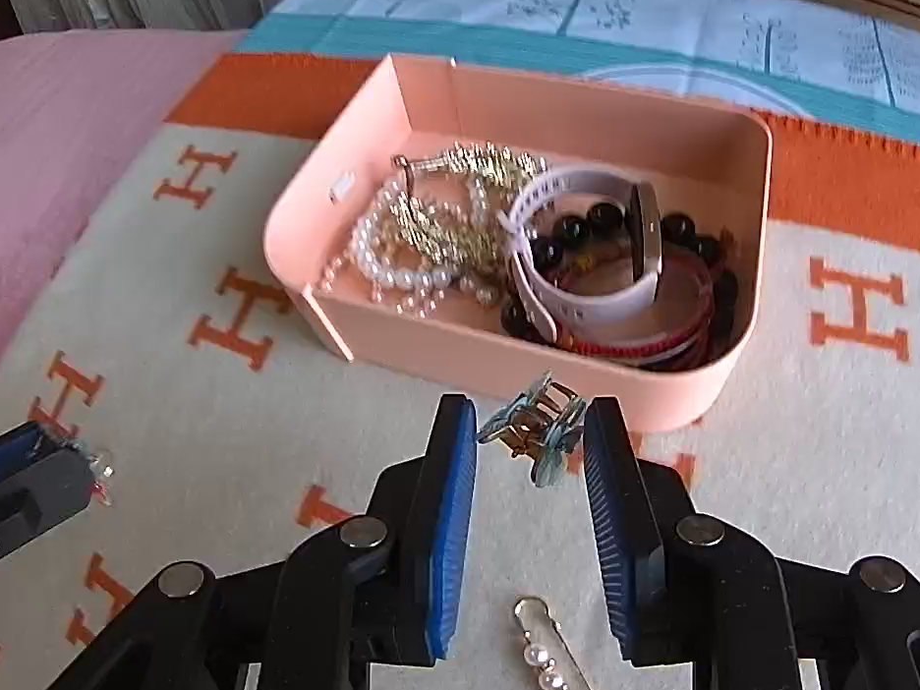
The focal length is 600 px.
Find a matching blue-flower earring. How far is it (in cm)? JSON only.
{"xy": [534, 435], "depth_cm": 12.4}
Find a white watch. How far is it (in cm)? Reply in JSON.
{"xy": [590, 244], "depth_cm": 25.0}
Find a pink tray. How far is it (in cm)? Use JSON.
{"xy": [401, 345], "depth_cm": 20.6}
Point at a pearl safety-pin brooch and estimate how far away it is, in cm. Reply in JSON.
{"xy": [561, 665], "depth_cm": 16.1}
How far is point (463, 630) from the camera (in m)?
0.17
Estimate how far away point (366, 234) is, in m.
0.25
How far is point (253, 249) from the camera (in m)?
0.27
